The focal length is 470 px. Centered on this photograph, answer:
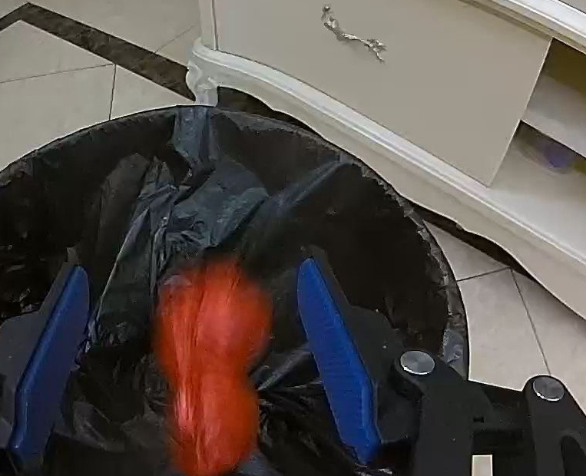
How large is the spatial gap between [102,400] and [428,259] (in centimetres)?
18.3

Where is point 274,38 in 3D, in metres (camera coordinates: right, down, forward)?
(-0.025, -0.353, 0.788)

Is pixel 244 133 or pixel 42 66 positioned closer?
pixel 244 133

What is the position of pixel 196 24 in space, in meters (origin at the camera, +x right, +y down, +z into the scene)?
(-0.274, -0.637, 1.286)

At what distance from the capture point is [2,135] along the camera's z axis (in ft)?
3.246

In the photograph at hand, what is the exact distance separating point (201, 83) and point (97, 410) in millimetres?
847

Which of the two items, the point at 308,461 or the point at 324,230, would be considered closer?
the point at 308,461

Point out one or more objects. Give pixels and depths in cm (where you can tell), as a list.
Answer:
- blurred red-orange bag (208, 368)
- cream TV cabinet (379, 8): 61.2 cm
- black-lined trash bin (31, 177): 24.2 cm

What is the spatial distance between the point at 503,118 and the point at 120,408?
1.989ft

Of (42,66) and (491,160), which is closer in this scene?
(491,160)

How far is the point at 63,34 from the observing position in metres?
1.247

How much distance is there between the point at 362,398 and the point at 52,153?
238 millimetres

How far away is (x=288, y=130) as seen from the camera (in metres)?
0.253

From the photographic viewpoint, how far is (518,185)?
731 millimetres

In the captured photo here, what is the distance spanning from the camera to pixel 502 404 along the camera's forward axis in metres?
0.078

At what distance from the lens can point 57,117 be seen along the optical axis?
1.034 m

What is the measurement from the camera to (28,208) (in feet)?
0.804

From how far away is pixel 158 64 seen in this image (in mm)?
1166
